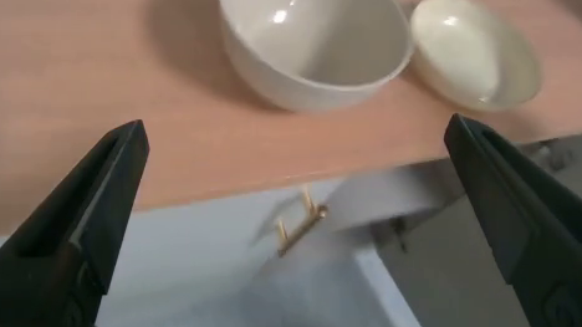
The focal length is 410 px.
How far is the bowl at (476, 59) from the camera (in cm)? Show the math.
Physical size ≈ 13.6 cm
Opposite edges: (412, 15), (530, 97)
Size in pixels = √((530 - 412)² + (97 - 15)²) = 144 px
Depth = focal length · physical size / size in pixels = 410 · 13.6 / 144 = 38.7 cm
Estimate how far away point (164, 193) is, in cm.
25.6
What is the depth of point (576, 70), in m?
0.438
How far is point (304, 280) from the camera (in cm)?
104.7
